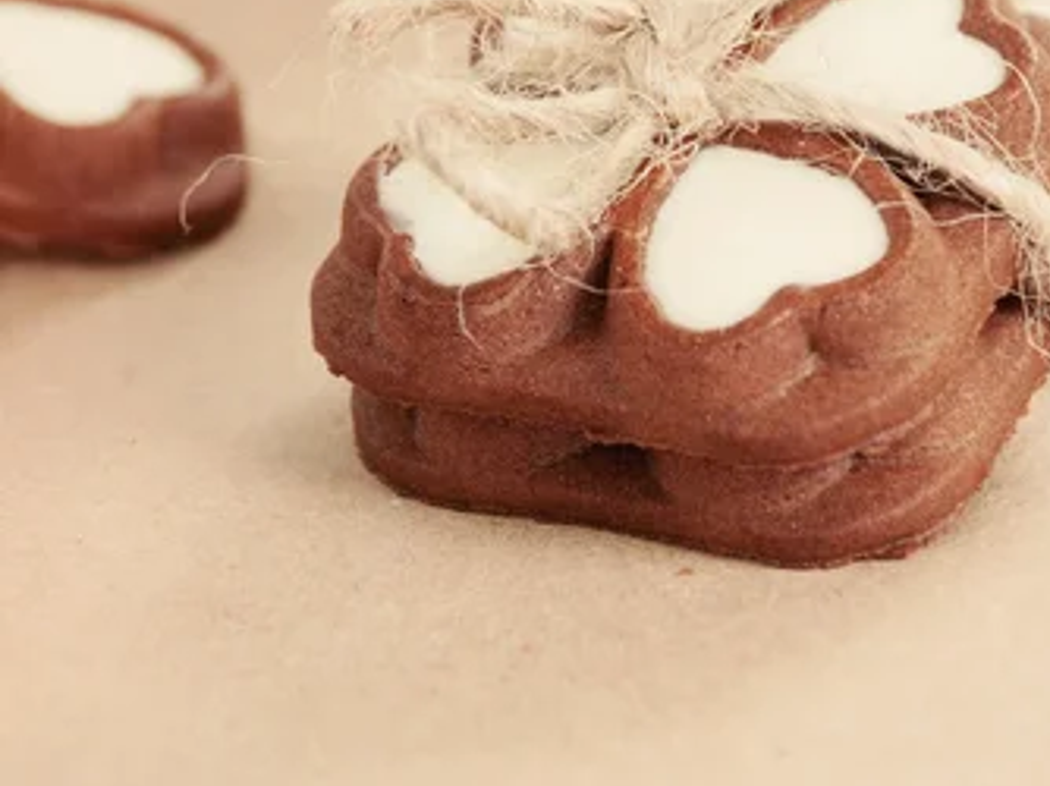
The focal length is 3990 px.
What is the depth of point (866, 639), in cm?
29.6
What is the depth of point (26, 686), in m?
0.296
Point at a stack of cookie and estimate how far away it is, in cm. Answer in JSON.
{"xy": [743, 300], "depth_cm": 29.2}
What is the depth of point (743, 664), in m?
0.294
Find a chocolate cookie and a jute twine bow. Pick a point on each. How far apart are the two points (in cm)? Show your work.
Chocolate cookie: pixel (756, 498), depth ≈ 29.9 cm
Jute twine bow: pixel (683, 42), depth ≈ 30.9 cm
Offset in the image plane ≈ 3.5 cm
Depth offset = 30.9 − 29.9 = 1.0 cm
Distance = √(offset in the image plane² + depth offset²) = √(3.5² + 1.0²) = 3.6 cm
